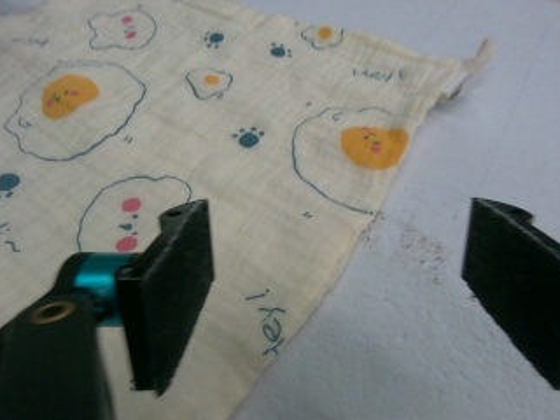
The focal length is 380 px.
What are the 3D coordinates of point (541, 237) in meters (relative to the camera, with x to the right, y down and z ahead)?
(0.054, 0.006, 0.076)

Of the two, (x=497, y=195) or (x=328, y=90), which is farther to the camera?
(x=328, y=90)

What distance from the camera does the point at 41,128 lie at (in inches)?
8.24

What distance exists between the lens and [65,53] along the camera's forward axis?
0.26 m

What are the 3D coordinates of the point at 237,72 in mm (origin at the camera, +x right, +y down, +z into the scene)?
(-27, -86, 239)

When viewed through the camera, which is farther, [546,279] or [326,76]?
[326,76]

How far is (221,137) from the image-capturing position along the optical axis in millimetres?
203

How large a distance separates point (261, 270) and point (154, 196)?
2.50 inches

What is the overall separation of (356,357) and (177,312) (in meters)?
0.08

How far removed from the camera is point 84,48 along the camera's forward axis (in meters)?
0.26

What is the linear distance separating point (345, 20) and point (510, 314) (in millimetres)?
258

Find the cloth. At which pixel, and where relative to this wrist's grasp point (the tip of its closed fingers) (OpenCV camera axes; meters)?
(191, 112), offset (-0.064, -0.061, 0.104)

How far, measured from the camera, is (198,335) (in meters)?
0.14

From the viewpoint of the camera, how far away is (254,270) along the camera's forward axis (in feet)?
0.51

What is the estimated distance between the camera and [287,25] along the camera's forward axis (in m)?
0.28

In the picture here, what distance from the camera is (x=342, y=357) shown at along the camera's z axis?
132mm

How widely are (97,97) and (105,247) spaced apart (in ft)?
0.35

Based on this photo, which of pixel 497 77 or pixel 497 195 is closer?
pixel 497 195
